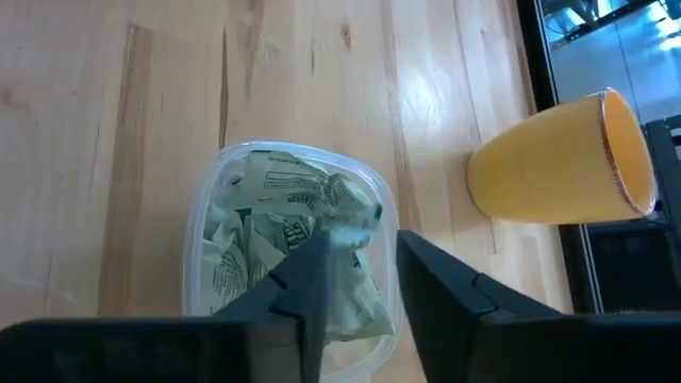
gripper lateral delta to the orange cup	right: 0.130 m
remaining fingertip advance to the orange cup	0.113 m
